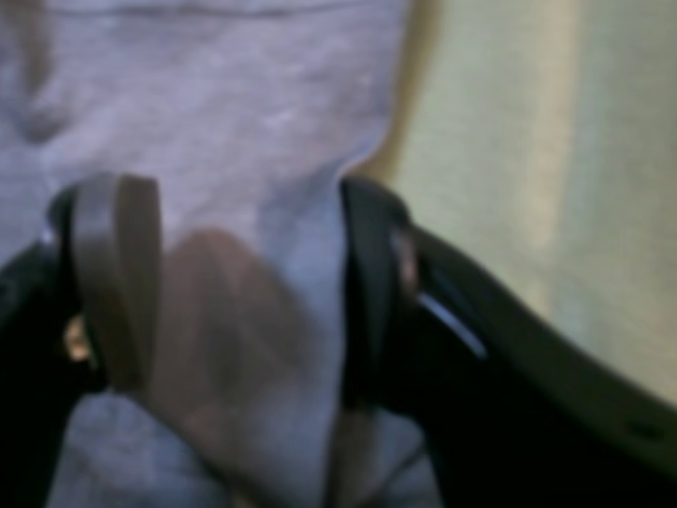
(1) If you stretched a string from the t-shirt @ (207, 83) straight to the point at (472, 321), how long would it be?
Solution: approximately 8.1 centimeters
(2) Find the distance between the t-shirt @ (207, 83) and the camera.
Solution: approximately 11.8 centimeters
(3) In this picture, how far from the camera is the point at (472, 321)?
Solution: approximately 7.7 centimeters
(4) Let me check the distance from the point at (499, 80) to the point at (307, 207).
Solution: approximately 5.3 centimeters
